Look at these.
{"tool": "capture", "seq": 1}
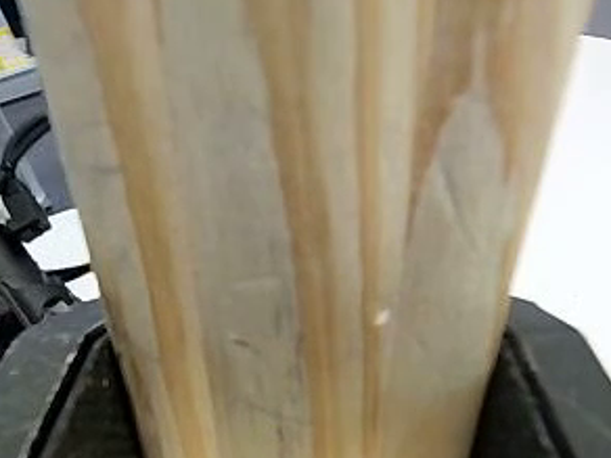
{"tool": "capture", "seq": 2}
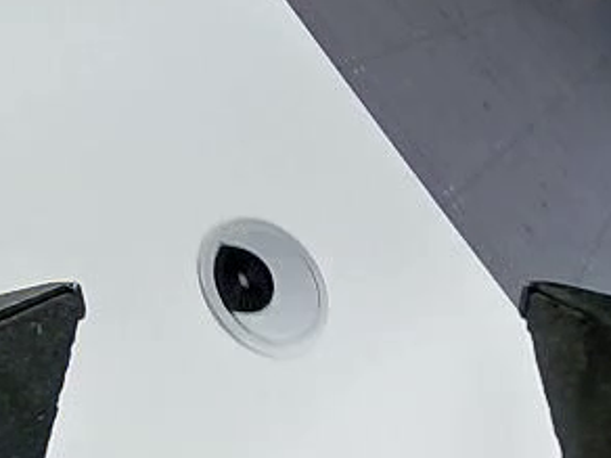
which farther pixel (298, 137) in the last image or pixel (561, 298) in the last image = Pixel (298, 137) in the last image
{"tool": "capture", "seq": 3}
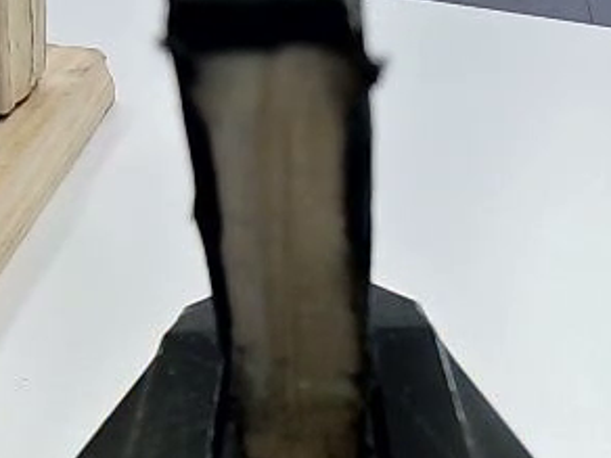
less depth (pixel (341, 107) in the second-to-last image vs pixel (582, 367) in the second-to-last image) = Pixel (582, 367) in the second-to-last image
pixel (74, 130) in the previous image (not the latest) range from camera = 219 mm
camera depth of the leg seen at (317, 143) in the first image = 56 mm
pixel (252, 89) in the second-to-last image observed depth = 284 mm
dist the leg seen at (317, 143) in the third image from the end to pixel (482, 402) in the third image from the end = 37 mm
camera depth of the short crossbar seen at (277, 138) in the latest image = 51 mm
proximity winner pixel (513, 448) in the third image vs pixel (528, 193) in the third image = Pixel (513, 448) in the third image
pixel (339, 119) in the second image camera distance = 308 mm
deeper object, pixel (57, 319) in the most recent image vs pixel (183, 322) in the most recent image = Pixel (57, 319) in the most recent image
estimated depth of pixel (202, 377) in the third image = 66 mm
